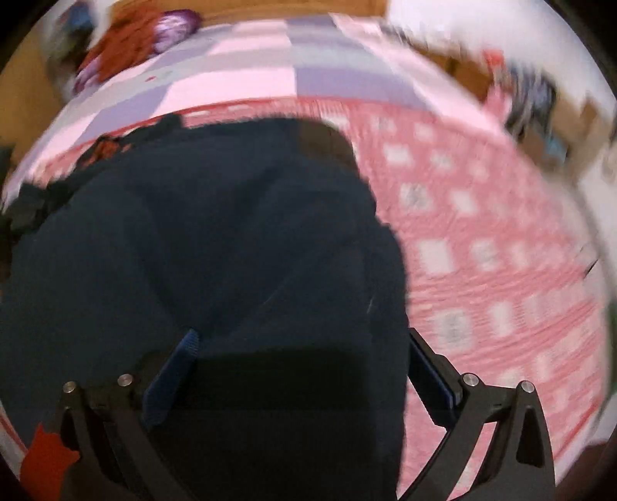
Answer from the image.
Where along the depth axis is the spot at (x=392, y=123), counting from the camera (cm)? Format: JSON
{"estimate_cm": 32.2}

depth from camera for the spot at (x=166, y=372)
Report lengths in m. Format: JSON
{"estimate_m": 0.068}

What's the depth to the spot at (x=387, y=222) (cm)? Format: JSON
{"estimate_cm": 23.0}

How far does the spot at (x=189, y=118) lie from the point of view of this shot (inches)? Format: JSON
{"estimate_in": 12.6}

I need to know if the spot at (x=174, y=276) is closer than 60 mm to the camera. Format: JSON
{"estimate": false}

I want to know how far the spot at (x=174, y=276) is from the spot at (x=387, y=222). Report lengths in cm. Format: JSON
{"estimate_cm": 20.0}

